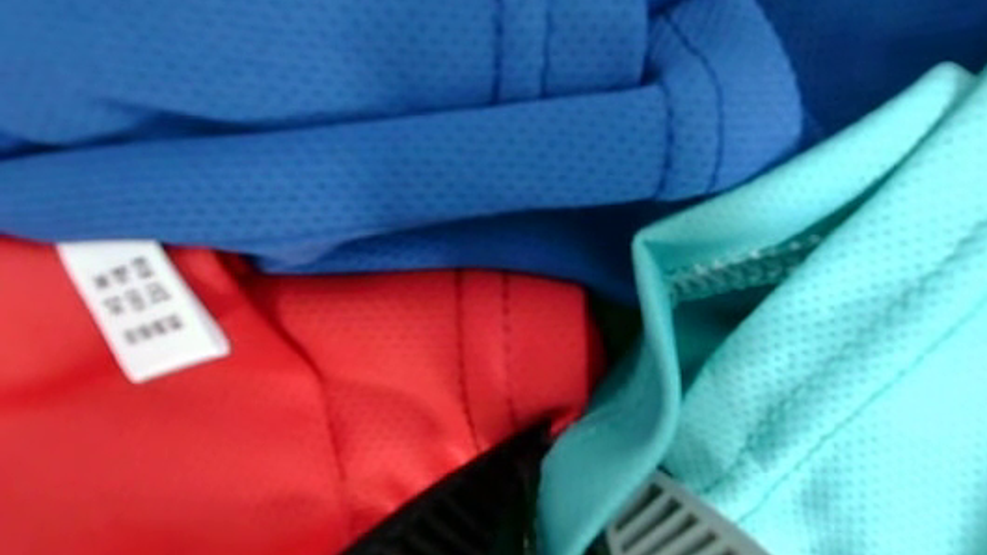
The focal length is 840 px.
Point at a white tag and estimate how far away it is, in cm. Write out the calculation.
Position in the image: (159, 332)
Edge pixels: (111, 241), (181, 368)
Size in the image = sqrt((181 - 111)^2 + (368 - 241)^2) = 145 px
Physical size: about 1.6 cm
Distance from the camera = focal length * physical size / size in the image = 840 * 1.6 / 145 = 9.3 cm
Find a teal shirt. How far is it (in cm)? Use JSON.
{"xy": [913, 360], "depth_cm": 10.5}
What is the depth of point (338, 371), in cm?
11.1
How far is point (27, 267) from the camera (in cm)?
10.0
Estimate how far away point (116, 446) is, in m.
0.109
